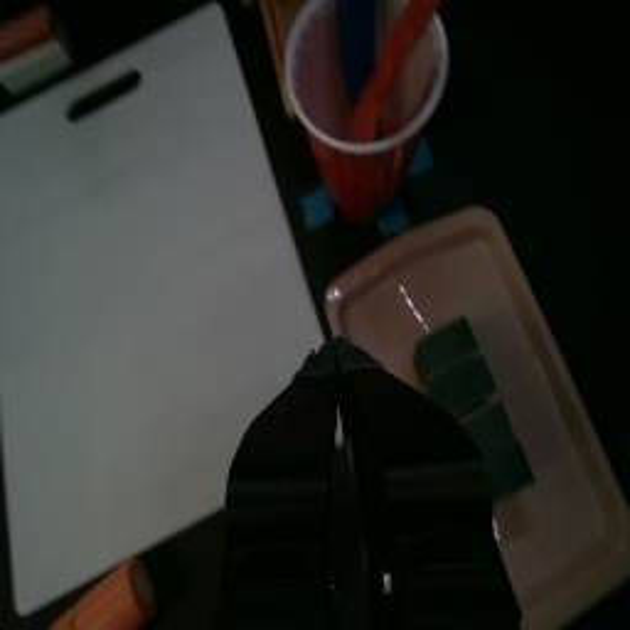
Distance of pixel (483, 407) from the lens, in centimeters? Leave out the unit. 24.6
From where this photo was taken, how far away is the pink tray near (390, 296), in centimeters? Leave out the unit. 30.0
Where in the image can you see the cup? (358, 180)
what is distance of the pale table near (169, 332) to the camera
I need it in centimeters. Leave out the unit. Not found
